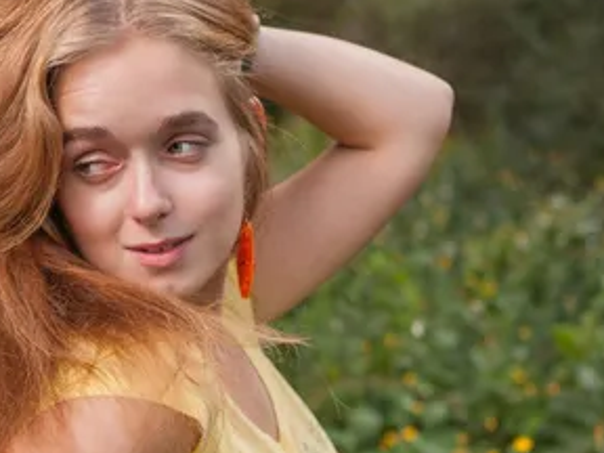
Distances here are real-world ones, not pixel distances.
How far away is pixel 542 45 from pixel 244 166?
569cm

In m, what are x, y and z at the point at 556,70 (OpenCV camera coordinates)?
(1.15, -0.71, 6.78)

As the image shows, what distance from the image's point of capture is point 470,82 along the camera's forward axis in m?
7.74

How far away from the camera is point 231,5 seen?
1331 mm

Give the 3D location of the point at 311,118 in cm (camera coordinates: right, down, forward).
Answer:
(1, -13, 176)

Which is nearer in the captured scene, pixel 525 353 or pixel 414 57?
pixel 525 353

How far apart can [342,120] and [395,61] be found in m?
0.11

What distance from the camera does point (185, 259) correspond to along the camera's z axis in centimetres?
127

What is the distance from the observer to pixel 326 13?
9999 mm

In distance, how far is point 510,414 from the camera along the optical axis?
3829 mm

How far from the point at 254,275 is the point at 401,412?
7.30ft

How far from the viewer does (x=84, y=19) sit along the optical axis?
121 cm

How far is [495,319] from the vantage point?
4.50m

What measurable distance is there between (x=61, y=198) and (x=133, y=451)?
0.81ft

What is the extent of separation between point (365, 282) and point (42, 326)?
3871 millimetres

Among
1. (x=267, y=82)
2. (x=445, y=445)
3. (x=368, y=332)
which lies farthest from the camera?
(x=368, y=332)

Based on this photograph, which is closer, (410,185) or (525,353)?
(410,185)

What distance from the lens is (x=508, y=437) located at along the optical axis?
379cm

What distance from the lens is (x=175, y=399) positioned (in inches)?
45.9

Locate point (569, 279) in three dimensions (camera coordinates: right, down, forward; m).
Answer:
(0.89, 0.18, 4.97)

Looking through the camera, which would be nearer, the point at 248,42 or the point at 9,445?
the point at 9,445

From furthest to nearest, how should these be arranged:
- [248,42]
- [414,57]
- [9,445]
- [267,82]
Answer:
[414,57]
[267,82]
[248,42]
[9,445]

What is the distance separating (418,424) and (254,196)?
257 cm
